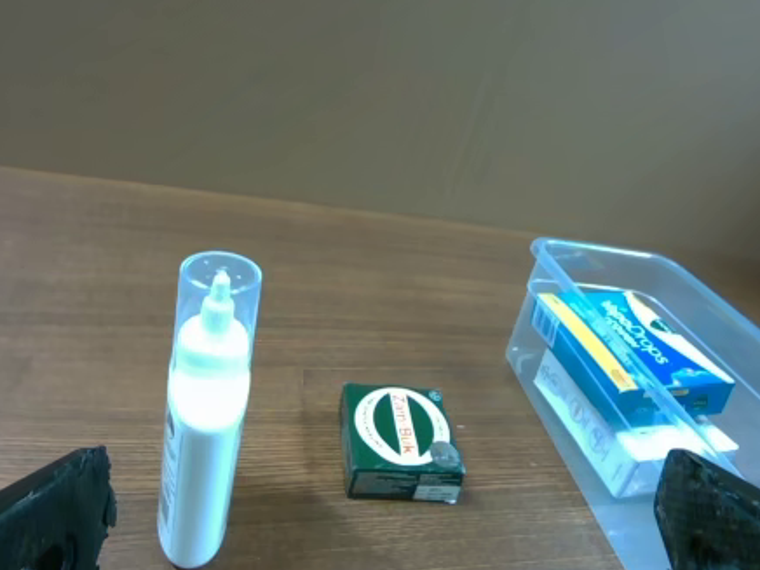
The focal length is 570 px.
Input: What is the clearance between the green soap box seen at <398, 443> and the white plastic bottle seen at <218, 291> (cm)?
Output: 6.4
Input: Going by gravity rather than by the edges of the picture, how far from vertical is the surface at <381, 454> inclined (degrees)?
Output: 79
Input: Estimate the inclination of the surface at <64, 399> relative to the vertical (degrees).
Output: 90
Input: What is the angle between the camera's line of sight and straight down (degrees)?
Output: 60
